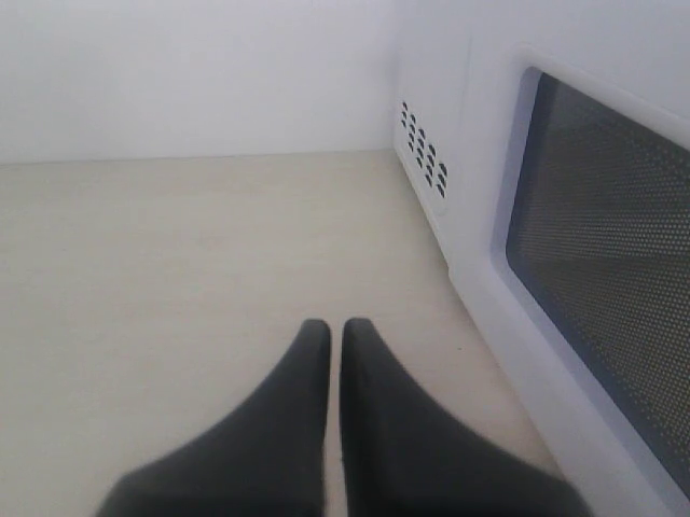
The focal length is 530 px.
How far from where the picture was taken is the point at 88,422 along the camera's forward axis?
1.104ft

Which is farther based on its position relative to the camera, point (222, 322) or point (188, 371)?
point (222, 322)

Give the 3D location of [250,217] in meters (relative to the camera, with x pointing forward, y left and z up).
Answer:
(0.551, 0.096, 0.018)

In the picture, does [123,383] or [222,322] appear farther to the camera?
[222,322]

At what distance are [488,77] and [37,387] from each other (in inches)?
14.32

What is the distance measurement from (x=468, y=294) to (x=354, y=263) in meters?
0.113

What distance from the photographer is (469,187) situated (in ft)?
1.275

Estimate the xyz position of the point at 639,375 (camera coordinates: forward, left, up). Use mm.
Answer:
(225, -124, -59)

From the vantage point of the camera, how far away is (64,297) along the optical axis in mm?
441

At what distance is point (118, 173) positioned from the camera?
0.640 metres

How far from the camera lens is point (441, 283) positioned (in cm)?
45.1

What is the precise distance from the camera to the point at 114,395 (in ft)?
1.163

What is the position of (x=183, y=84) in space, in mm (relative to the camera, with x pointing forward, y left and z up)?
(613, 183, 173)

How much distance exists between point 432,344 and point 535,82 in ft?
0.637

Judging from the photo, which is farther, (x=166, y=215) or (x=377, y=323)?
(x=166, y=215)

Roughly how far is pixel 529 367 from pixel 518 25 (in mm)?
197

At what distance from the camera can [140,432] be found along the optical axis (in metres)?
0.330

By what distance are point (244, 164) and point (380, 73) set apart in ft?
0.651

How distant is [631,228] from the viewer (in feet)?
0.736

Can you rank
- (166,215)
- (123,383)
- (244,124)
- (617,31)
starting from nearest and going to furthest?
(617,31), (123,383), (166,215), (244,124)

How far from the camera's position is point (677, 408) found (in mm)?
205

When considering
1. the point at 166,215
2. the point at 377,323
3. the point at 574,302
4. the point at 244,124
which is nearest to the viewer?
the point at 574,302

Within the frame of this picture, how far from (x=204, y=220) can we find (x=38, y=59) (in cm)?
25.9
